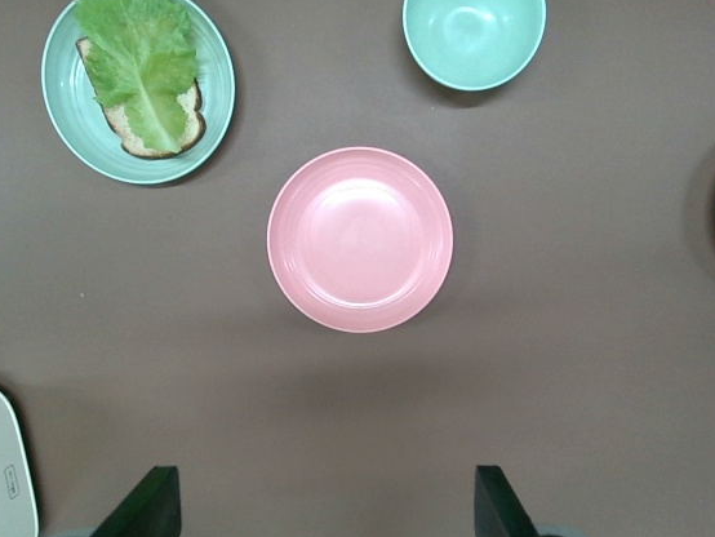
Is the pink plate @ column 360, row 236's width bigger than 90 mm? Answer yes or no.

yes

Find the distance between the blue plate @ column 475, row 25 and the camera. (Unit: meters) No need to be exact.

The depth is 0.51 m.

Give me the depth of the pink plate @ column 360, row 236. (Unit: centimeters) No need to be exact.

Roughly 55 cm from the viewpoint.

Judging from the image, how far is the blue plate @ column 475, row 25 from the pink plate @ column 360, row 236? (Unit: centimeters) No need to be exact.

Around 25 cm, point to point.

